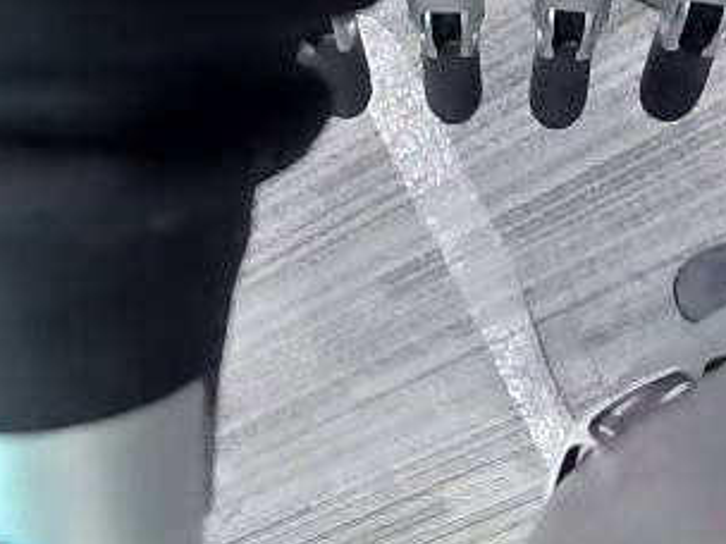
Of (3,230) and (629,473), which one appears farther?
(629,473)

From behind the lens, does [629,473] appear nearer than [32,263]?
No

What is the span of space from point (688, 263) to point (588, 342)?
100 millimetres

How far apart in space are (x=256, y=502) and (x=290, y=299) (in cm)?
19.0

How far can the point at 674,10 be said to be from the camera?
0.136 metres

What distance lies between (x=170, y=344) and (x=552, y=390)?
551mm

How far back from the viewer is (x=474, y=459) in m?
0.606

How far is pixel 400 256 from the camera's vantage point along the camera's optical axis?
0.625 meters

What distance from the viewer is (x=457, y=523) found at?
2.010 ft

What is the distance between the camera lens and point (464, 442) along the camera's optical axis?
1.998ft

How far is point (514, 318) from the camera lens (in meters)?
0.590

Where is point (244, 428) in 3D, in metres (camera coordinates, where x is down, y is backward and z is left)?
(0.144, -0.688, 0.107)

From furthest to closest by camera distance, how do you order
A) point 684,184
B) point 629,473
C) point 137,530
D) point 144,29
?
point 684,184
point 629,473
point 137,530
point 144,29

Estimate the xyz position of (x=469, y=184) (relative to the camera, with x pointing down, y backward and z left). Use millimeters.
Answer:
(-74, -599, -90)

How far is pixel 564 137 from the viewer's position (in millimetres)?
567

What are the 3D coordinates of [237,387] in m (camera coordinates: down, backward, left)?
(0.107, -0.690, 0.114)

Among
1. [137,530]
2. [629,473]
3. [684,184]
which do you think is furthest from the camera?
[684,184]

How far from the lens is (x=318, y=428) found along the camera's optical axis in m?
0.660

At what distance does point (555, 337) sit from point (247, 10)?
556 mm

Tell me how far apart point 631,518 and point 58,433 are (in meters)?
0.122

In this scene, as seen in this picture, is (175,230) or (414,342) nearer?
(175,230)

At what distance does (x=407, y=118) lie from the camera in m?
0.616
